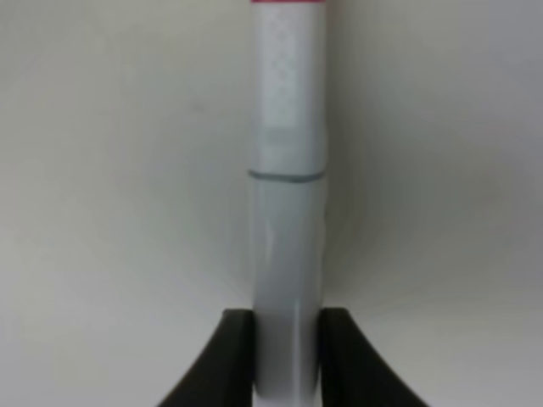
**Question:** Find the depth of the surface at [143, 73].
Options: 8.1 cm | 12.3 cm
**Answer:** 12.3 cm

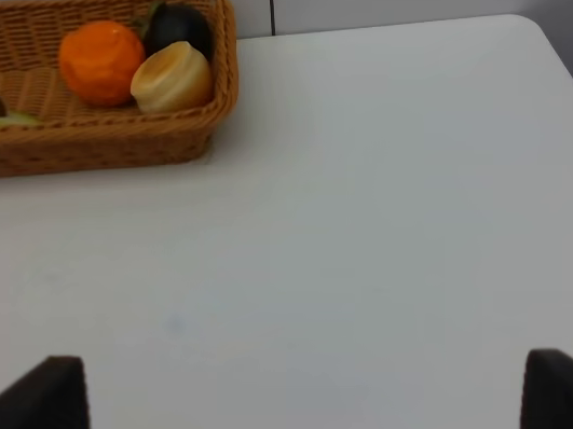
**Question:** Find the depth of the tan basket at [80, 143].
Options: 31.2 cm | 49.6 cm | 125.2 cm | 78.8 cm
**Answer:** 49.6 cm

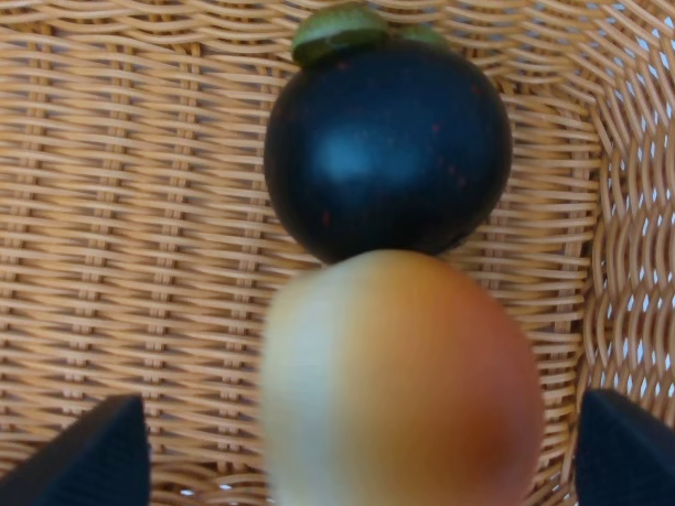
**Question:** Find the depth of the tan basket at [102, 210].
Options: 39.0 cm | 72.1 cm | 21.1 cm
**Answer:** 21.1 cm

